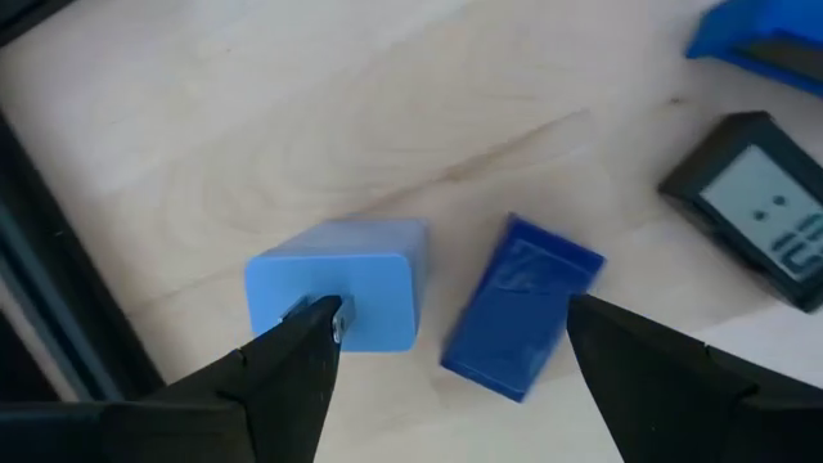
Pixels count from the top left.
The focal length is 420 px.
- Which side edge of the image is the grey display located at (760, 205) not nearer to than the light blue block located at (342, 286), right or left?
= left
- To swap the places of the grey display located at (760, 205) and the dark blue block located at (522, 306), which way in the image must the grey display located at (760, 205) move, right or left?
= left
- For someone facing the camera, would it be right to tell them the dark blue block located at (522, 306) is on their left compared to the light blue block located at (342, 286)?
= yes
